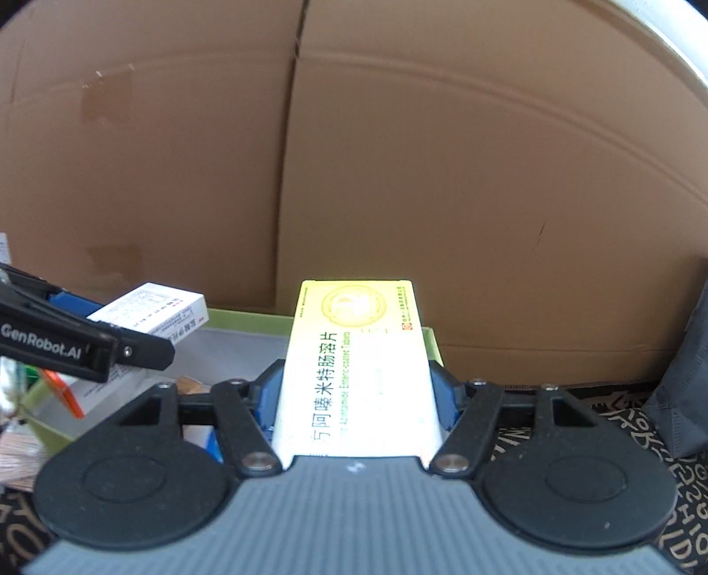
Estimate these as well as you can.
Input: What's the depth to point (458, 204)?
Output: Roughly 22.0 centimetres.
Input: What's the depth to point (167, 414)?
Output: Roughly 6.7 centimetres.
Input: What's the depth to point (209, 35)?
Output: Roughly 17.2 centimetres.
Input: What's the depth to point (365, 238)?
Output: Roughly 23.0 centimetres.
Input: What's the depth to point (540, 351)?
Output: Roughly 27.0 centimetres.
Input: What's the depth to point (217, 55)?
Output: Roughly 18.0 centimetres.
